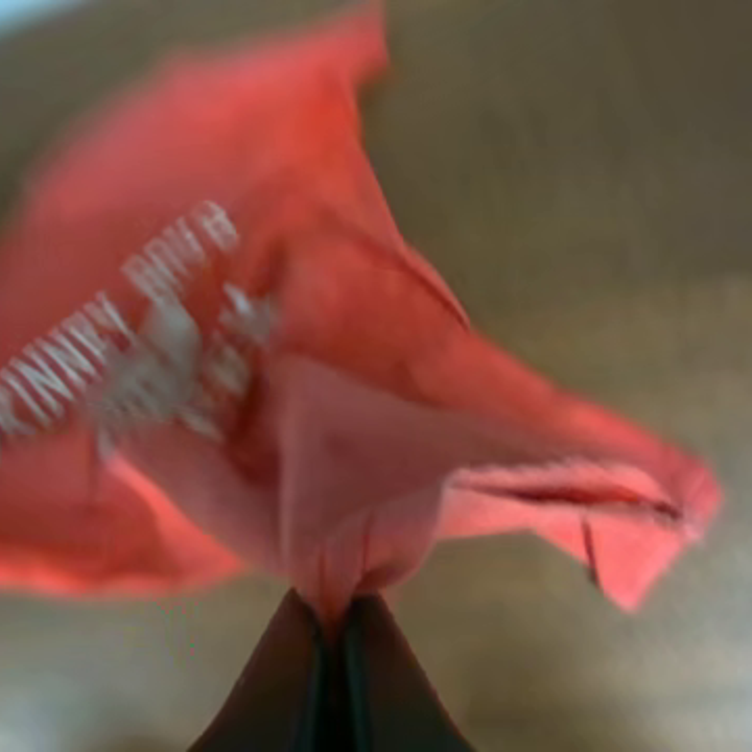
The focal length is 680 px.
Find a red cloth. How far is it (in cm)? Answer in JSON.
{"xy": [195, 393], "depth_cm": 49.0}
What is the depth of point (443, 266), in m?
0.49
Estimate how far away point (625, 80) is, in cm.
47.7
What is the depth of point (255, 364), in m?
0.48
